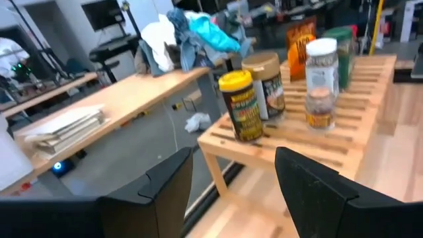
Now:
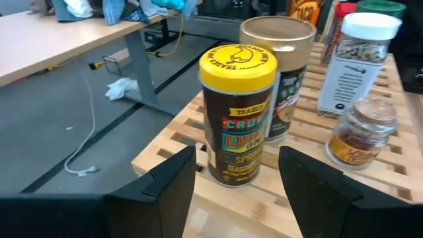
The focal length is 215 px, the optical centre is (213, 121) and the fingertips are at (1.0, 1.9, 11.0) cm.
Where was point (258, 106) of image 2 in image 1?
[244, 95]
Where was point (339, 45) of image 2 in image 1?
[306, 61]
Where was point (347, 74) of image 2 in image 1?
[315, 76]
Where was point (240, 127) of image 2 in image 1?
[238, 107]
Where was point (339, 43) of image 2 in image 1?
[307, 59]
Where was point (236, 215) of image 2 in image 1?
[247, 155]
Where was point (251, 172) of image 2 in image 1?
[254, 134]
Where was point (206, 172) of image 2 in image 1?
[235, 140]
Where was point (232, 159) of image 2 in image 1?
[241, 125]
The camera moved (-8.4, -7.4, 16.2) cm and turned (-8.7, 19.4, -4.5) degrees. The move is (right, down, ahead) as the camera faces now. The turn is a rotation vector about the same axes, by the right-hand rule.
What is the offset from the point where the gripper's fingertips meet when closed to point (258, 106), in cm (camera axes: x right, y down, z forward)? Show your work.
Same point in image 1: (244, 95)
Lens distortion: small
With the camera's turn undone = (244, 95) rotated by (8.7, -19.4, 4.5) degrees = (174, 60)
Shift in x = 174 − 258 = -84 px
Pixels from centre = 174 − 213 = -39 px
Depth = (focal length × move right − pixels from centre × move ahead) / shift = (215 × (-8.4) − (-39) × 16.2) / (-84) = (-1806 − (-631.8)) / (-84) = -1174.2 / (-84) = 14.0 cm
Right of the camera = (x − centre x) × depth / focal length = (258 − 213) × 14.0 / 215 = 2.9 cm
Down from the camera = (y − centre y) × depth / focal length = (106 − 121) × 14.0 / 215 = -1.0 cm
From the fingertips = (right, down, depth) − fingertips = (2.9, -1.0, 14.0) − (1.0, 1.9, 11.0) = (1.9, -2.9, 3.0) cm
Between the fingers? no
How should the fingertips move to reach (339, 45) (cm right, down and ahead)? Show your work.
Same point in image 1: (306, 61)
Lens distortion: small
With the camera's turn undone = (306, 61) rotated by (8.7, -19.4, 4.5) degrees = (236, 35)
Shift in x = 236 − 339 = -103 px
Pixels from centre = 236 − 213 = 23 px
Depth = (focal length × move right − pixels from centre × move ahead) / shift = (215 × (-8.4) − 23 × 16.2) / (-103) = (-1806 − 372.6) / (-103) = -2178.6 / (-103) = 21.2 cm
Right of the camera ≈ 12.6 cm
Down from the camera ≈ -7.6 cm
From the fingertips = (right, down, depth) − fingertips = (12.6, -7.6, 21.2) − (1.0, 1.9, 11.0) = (11.6, -9.5, 10.2) cm
Between the fingers? no
